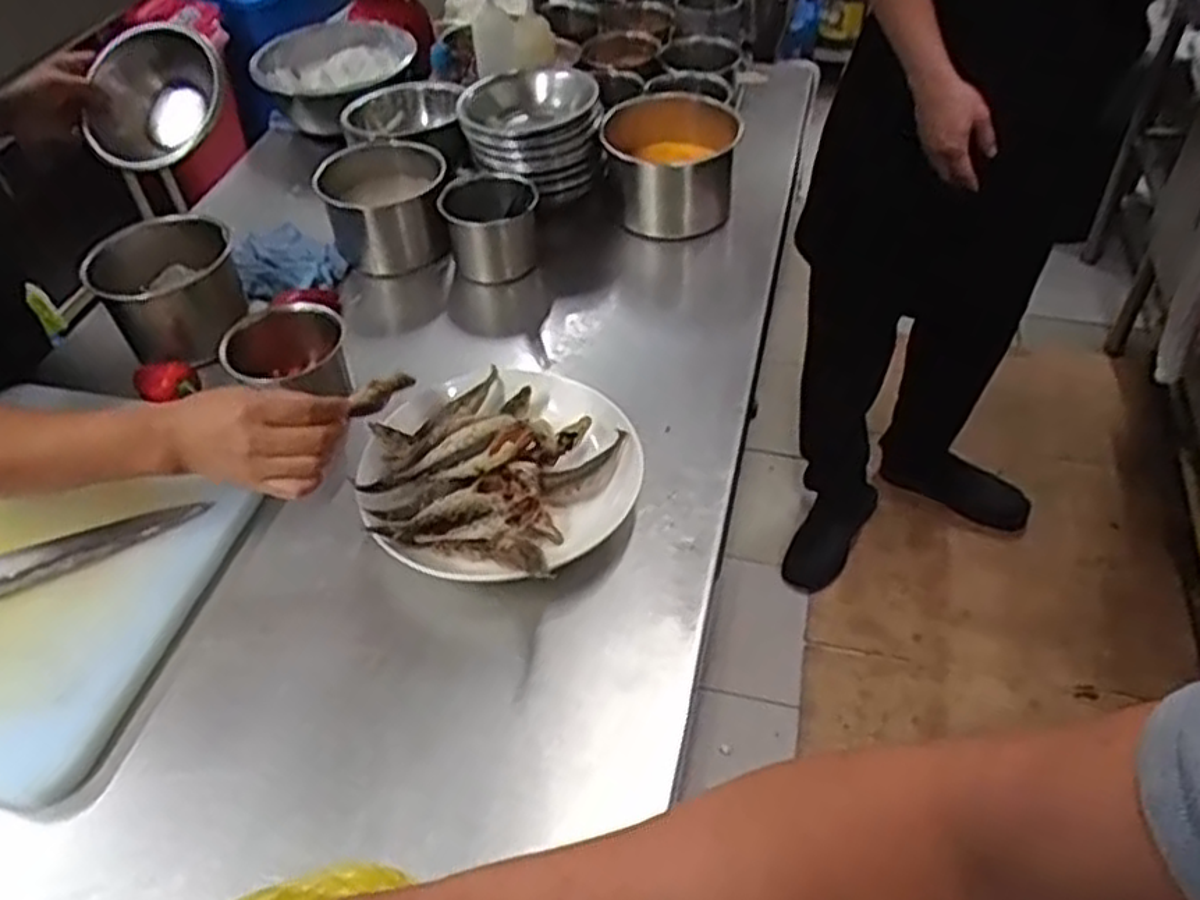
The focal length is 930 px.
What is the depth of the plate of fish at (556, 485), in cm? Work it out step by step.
Edge pixels: (353, 479), (643, 479)
Real size ~ 26.7 cm
Apparent size = 643 - 353 = 290 px
Depth = focal length * real size / apparent size = 930 * 26.7 / 290 = 85.6 cm
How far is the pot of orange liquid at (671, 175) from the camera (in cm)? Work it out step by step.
Edge pixels: (671, 91), (671, 241)
Real size ~ 19.1 cm
Apparent size = 241 - 91 = 150 px
Depth = focal length * real size / apparent size = 930 * 19.1 / 150 = 118.4 cm
